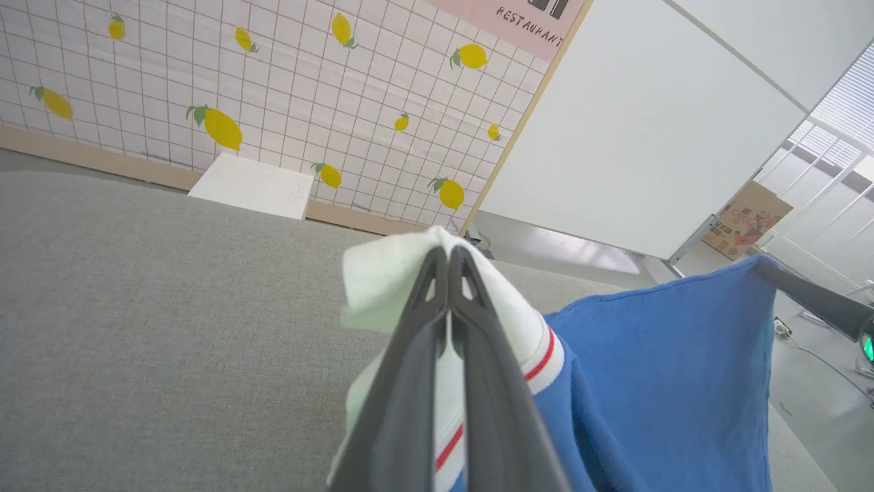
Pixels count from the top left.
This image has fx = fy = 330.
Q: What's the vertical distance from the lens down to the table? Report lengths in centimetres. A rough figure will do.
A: roughly 25 centimeters
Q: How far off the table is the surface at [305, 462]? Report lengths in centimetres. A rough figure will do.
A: roughly 0 centimeters
